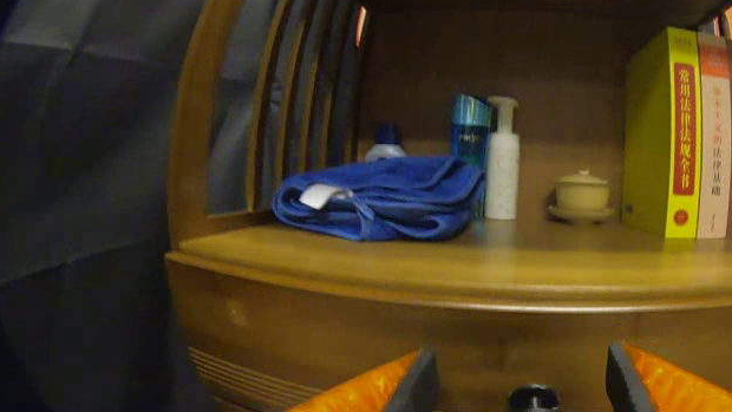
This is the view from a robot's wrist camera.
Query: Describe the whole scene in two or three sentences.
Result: A wooden shelf unit holds a folded blue cloth, several bottles, a small lidded cup on a saucer and some upright books with Chinese writing on their spines. Dark fabric hangs on the left side. Two orange and black gripper fingers reach in from the bottom edge.
Query: distance from the countertop seen at column 517, row 262 to the folded blue towel seen at column 381, row 197 (cm)?
Result: 13.6
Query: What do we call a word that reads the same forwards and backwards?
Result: A word that reads the same in both directions is called a palindrome.
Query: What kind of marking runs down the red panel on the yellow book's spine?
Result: Vertical Chinese characters
Query: Between the countertop seen at column 517, row 262 and the white pump bottle seen at column 502, row 162, how much farther out is the latter (cm)?
Result: 23.1
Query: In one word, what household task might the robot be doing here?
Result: Tidying
